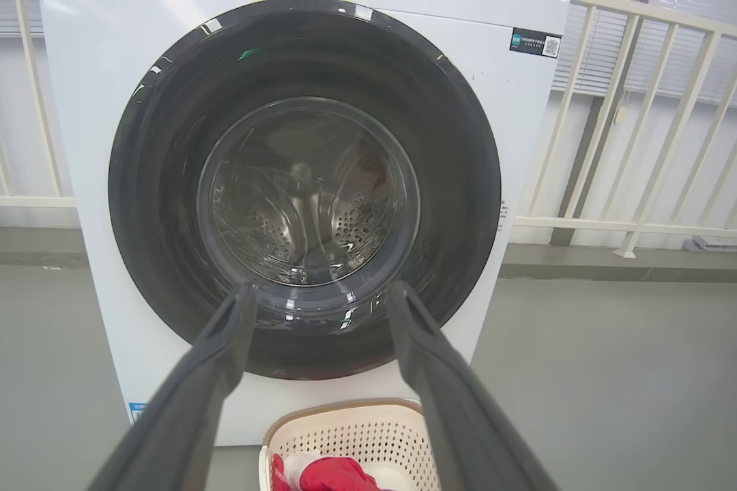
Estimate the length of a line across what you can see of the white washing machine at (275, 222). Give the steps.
Physical size ~ 57.3 cm
Opposite edges: (81, 222), (511, 222)
Apparent size = 511 - 81 = 430 px
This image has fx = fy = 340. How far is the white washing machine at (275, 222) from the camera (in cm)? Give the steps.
Distance = focal length * physical size / apparent size = 340 * 57.3 / 430 = 45.3 cm
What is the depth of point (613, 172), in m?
1.457
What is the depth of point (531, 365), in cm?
97.3
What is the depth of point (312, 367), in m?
0.511
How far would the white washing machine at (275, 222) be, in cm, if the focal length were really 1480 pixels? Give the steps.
Distance = focal length * physical size / apparent size = 1480 * 57.3 / 430 = 197.2 cm
